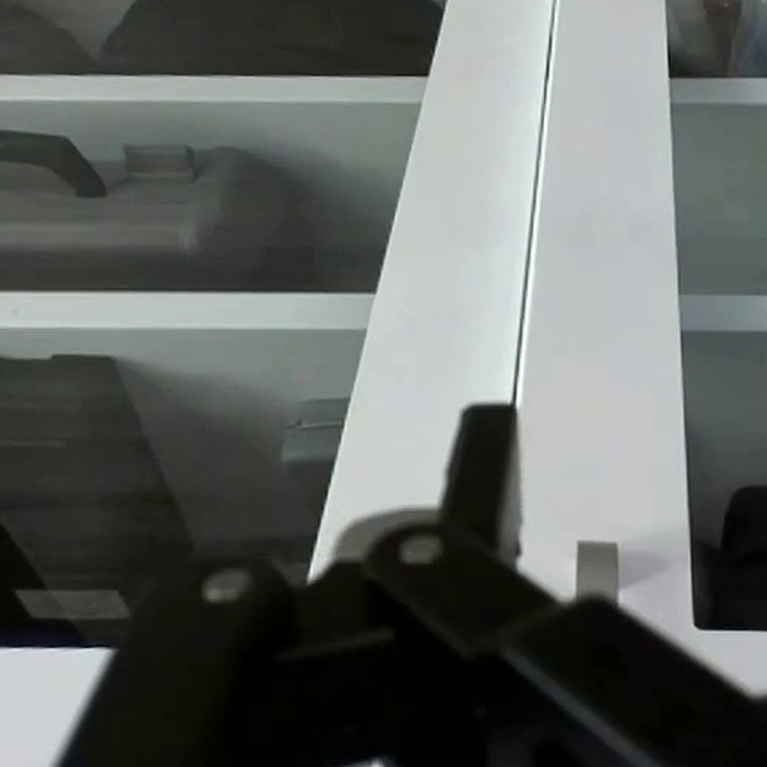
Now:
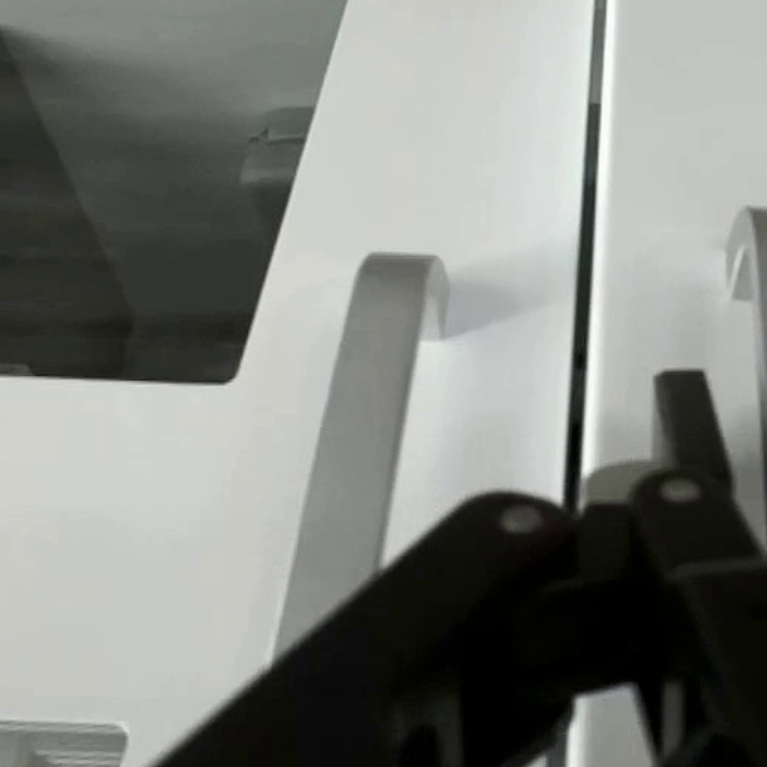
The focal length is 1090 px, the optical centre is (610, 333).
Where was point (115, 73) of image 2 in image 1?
[192, 383]
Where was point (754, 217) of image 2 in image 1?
[579, 547]
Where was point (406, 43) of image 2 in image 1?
[393, 411]
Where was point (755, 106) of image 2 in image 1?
[603, 455]
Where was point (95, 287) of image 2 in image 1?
[168, 527]
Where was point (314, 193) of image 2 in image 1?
[337, 521]
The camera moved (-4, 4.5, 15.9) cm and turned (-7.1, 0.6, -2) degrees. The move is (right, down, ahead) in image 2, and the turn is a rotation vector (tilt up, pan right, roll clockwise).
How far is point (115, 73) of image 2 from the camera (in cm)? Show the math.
Match in image 1: (192, 383)
Lens distortion: small
With the camera's turn undone = (192, 383) rotated by (7.1, -0.6, 2) degrees = (179, 233)
Disparity in y = 233 - 73 = 160 px
Pixels from centre = 233 - 333 = -100 px
Depth = (focal length * move down - pixels from centre * move ahead) / disparity = (1090 * 4.5 - (-100) * 15.9) / 160 = (4905 - (-1590)) / 160 = 6495 / 160 = 40.6 cm
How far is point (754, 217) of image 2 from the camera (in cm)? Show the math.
Match in image 1: (579, 547)
Lens distortion: small
With the camera's turn undone = (579, 547) rotated by (7.1, -0.6, 2) degrees = (563, 408)
Disparity in x = 563 - 754 = -191 px
Pixels from centre = 563 - 610 = -47 px
Depth = (focal length * move right - pixels from centre * move ahead) / disparity = (1090 * (-4) - (-47) * 15.9) / (-191) = (-4360 - (-747.3)) / (-191) = -3612.7 / (-191) = 18.9 cm
